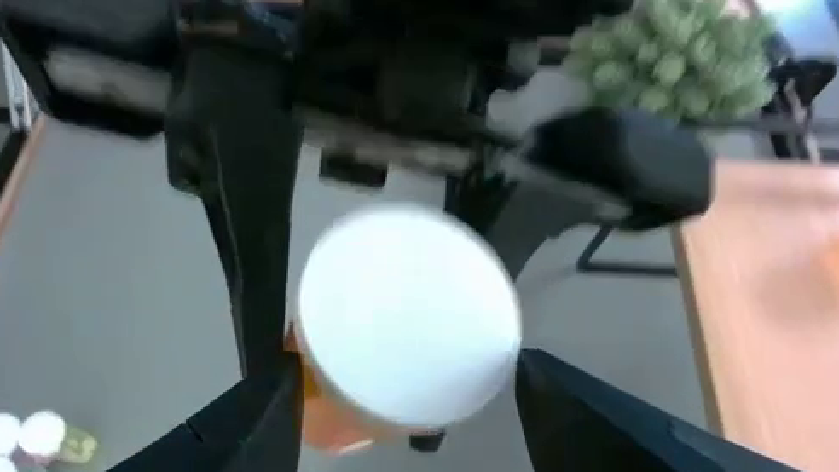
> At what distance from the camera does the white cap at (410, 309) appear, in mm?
It's about 106 millimetres away.
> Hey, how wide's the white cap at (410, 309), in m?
Something like 0.045 metres.
